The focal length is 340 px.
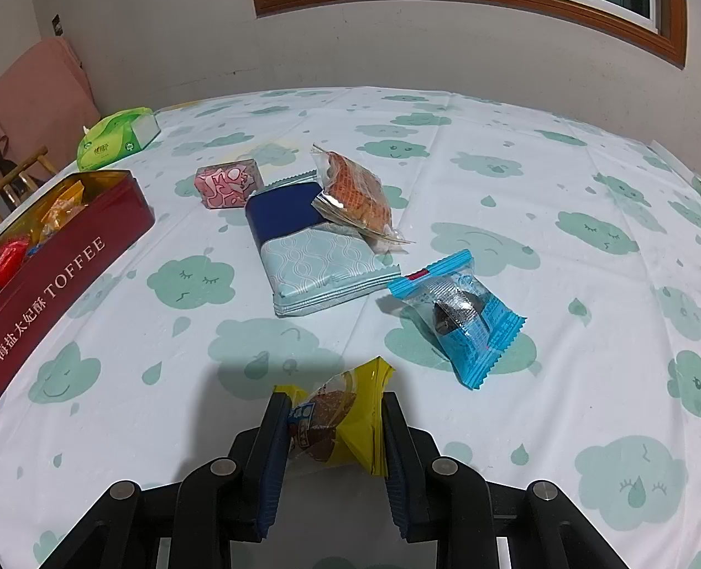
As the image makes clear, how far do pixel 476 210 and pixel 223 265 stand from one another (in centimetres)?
17.4

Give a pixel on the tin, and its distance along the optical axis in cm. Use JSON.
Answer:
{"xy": [49, 294], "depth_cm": 17.2}

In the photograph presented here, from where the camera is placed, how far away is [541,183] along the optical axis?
0.251 metres

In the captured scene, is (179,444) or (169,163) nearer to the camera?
(179,444)

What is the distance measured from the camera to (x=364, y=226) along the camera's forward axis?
0.181 m

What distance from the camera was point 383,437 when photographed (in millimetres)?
95

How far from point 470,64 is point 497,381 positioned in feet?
3.774

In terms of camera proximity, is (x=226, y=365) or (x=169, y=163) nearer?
(x=226, y=365)

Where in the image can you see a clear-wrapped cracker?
(356, 200)

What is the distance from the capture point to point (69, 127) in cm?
149.2

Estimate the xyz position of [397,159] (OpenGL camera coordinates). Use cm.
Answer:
(4.2, 11.1, -28.6)

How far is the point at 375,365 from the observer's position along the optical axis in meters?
0.114

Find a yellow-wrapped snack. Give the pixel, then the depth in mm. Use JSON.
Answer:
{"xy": [339, 421], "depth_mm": 97}

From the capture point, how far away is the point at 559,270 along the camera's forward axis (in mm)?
176

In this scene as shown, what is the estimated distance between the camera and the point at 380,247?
0.198 m

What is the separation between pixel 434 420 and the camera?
0.123 m

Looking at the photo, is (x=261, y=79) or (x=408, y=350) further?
(x=261, y=79)

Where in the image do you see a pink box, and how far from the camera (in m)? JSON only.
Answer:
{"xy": [229, 186], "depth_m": 0.233}

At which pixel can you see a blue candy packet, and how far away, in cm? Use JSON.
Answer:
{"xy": [458, 316], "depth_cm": 13.2}

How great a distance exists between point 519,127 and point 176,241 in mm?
401

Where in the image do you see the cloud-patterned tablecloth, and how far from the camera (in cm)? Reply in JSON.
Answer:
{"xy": [580, 227], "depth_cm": 20.6}

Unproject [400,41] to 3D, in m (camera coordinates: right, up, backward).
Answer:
(0.182, 0.842, -0.944)

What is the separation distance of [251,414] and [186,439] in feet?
0.105
